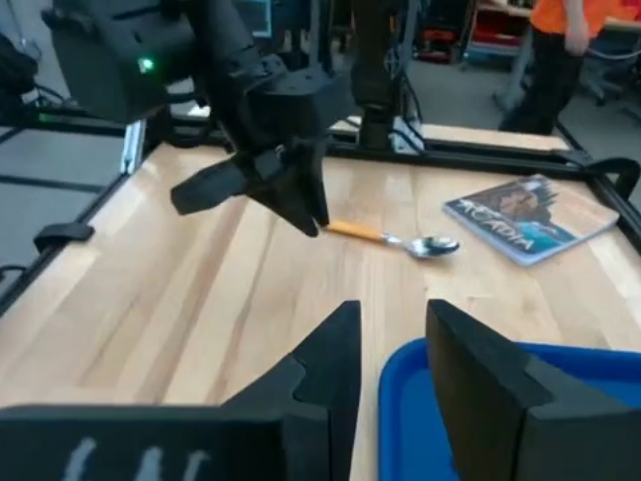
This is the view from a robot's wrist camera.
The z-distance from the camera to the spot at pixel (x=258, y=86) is 31 centimetres.
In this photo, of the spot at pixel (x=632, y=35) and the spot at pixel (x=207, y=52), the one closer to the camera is the spot at pixel (x=207, y=52).
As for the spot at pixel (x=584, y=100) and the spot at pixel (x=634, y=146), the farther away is the spot at pixel (x=584, y=100).
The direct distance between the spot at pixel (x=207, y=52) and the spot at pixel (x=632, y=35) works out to 381 centimetres.
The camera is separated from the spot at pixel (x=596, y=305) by 47 centimetres.
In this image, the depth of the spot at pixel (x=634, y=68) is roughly 329 centimetres.
